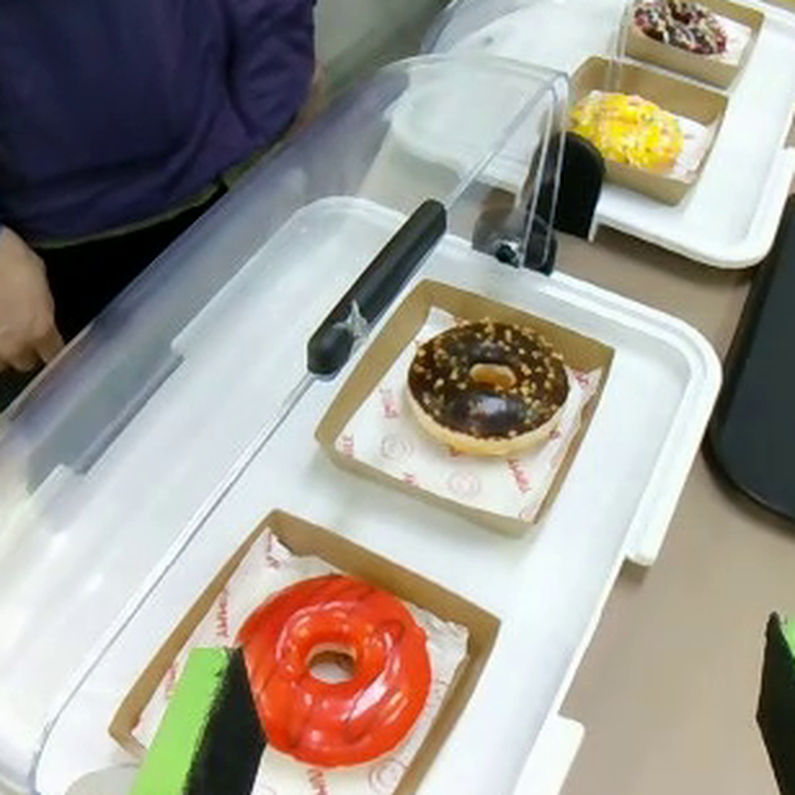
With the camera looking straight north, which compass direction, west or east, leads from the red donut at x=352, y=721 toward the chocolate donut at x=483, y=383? east
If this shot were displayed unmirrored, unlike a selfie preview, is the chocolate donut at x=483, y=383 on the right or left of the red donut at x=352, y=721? right
